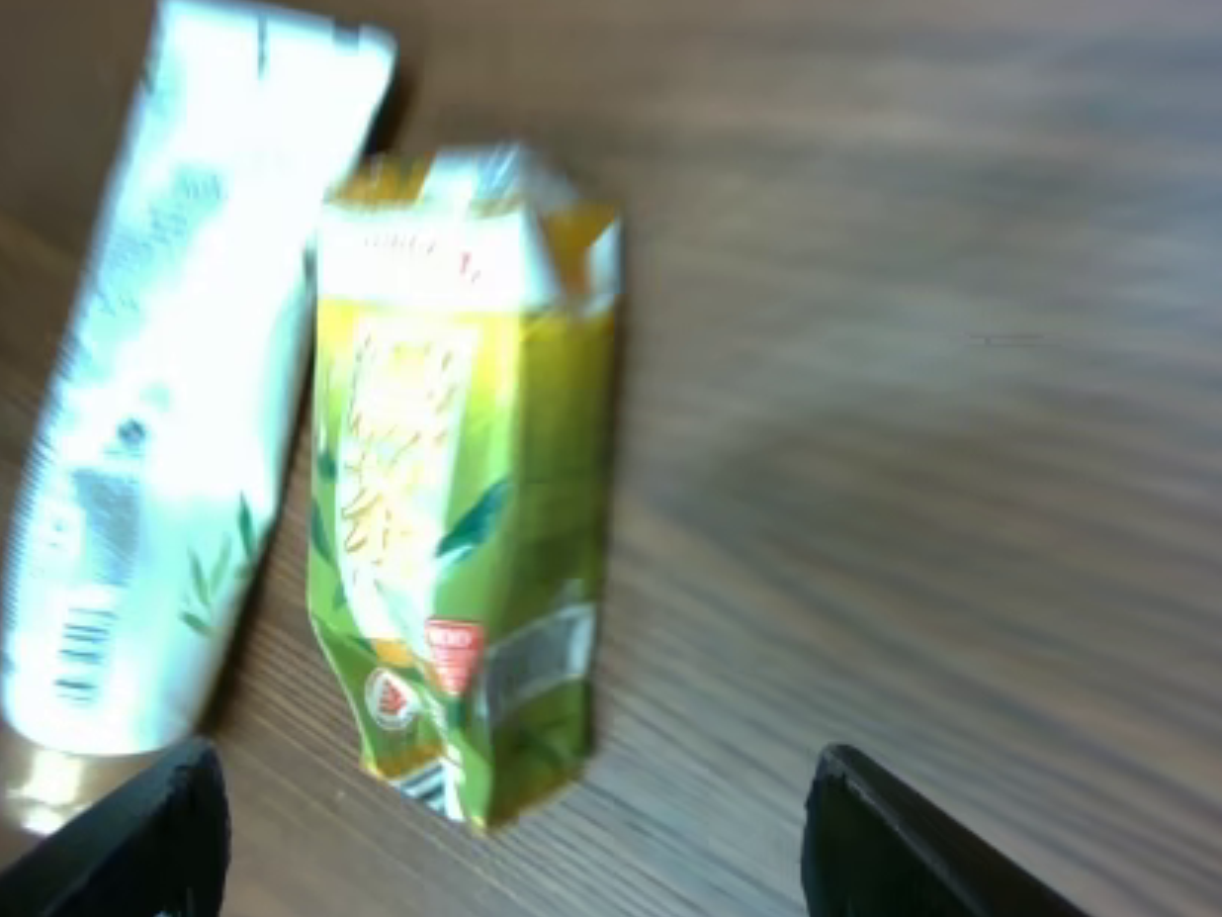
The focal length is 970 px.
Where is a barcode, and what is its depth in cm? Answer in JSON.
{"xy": [87, 624], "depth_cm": 23.8}
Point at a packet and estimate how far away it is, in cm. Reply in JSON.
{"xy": [464, 244], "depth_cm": 18.7}
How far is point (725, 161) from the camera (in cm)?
20.1
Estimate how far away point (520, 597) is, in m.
0.197
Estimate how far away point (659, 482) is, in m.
0.216
